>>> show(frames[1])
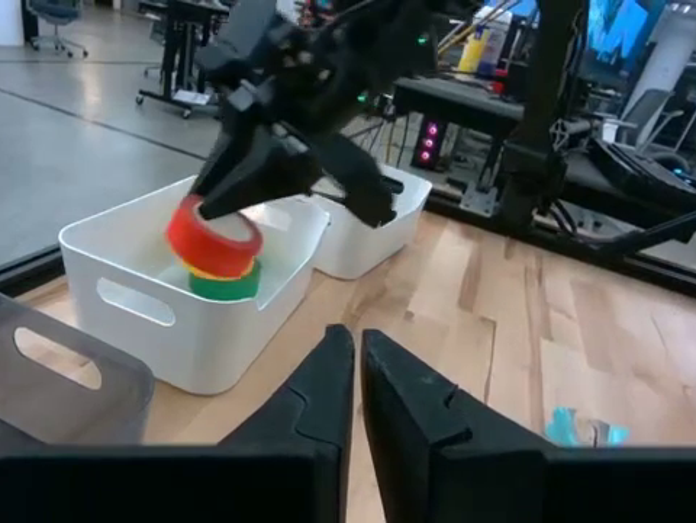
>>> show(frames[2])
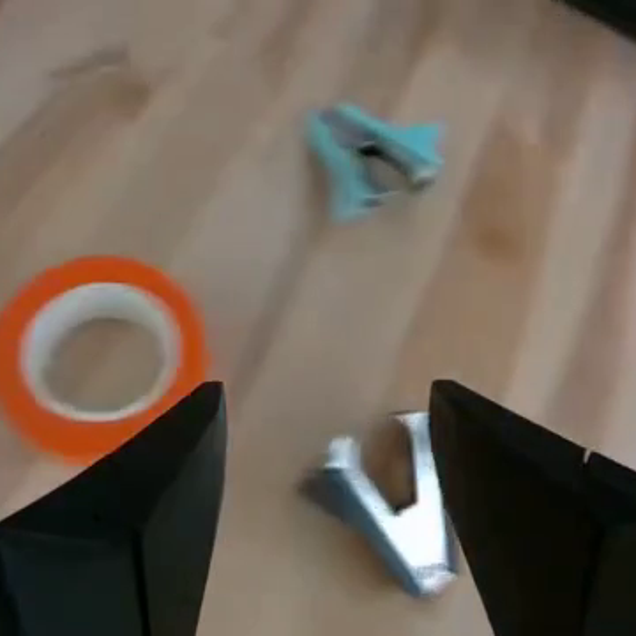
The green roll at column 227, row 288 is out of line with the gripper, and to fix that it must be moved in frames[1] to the right.
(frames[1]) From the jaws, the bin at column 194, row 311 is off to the left as seen in the photo.
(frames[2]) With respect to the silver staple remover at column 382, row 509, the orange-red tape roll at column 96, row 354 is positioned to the left in the frame.
